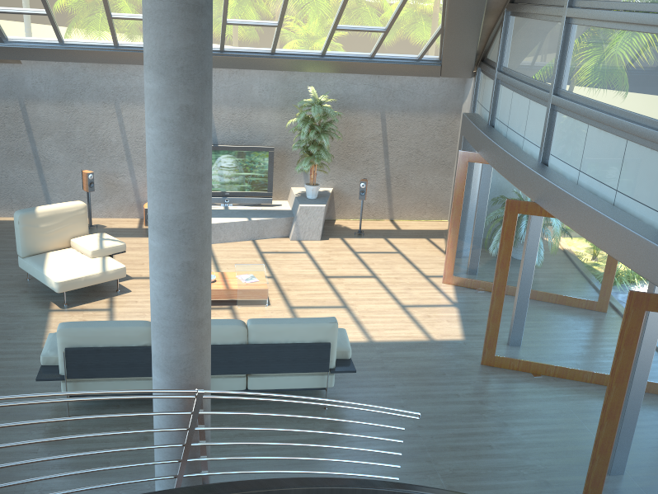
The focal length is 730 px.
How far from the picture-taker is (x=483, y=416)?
739 centimetres

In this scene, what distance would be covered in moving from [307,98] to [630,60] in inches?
272

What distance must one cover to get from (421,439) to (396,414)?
1.46 meters

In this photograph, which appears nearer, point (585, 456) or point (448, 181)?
point (585, 456)

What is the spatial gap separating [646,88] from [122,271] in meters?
6.56

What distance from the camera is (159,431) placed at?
4.42 metres

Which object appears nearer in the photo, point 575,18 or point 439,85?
point 575,18

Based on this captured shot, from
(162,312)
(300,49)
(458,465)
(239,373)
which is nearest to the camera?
(162,312)

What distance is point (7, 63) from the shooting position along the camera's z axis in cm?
1132

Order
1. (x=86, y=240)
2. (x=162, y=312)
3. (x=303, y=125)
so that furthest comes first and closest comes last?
(x=303, y=125)
(x=86, y=240)
(x=162, y=312)

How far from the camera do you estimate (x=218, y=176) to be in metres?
12.4

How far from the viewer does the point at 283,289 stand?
10181mm

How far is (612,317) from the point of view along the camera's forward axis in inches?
312

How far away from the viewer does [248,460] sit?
6418 mm

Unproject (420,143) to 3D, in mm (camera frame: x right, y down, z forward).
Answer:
(1639, -1853, 13288)

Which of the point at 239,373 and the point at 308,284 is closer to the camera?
the point at 239,373

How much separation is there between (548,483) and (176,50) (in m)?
4.84

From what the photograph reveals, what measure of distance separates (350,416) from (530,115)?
13.8ft

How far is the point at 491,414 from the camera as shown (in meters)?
7.43

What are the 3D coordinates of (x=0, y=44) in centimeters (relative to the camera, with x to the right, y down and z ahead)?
(-468, -288, 1043)

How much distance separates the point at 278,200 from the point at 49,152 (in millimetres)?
3951

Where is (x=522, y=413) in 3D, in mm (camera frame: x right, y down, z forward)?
(1981, 1708, 7482)

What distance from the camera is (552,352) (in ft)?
26.9
